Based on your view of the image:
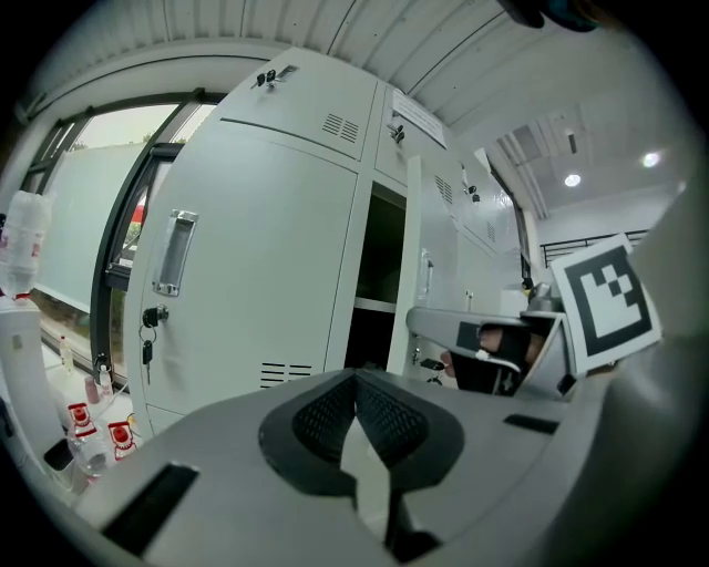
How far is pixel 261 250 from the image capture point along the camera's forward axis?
0.196 meters

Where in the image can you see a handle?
(178, 254)

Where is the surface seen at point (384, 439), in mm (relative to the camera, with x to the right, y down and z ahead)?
(17, 83, 71)

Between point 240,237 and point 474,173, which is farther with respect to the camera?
point 474,173

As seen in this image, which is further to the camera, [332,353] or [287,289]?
[332,353]

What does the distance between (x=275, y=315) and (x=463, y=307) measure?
41.3 cm

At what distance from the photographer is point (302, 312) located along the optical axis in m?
0.216

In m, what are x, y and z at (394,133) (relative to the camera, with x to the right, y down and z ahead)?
(0.098, -0.362, 0.309)

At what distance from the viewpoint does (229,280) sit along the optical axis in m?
0.178

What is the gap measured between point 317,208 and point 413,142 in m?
0.352

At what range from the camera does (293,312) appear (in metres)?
0.210

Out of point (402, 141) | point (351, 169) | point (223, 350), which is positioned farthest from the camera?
point (402, 141)

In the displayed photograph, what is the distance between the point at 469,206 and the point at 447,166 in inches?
5.45

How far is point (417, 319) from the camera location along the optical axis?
0.146m

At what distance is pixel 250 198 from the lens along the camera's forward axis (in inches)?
7.47

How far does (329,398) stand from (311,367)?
0.156 m

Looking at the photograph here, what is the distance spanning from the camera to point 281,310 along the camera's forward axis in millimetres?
204

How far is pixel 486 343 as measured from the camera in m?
0.100
